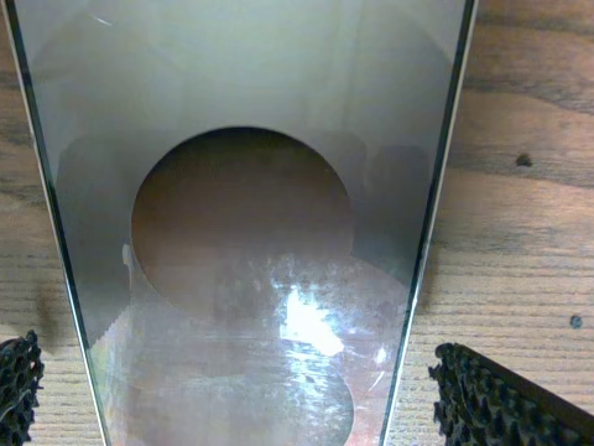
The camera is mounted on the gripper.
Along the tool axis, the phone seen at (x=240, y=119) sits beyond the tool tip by 1.2 cm.
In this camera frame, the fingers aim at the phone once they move up.
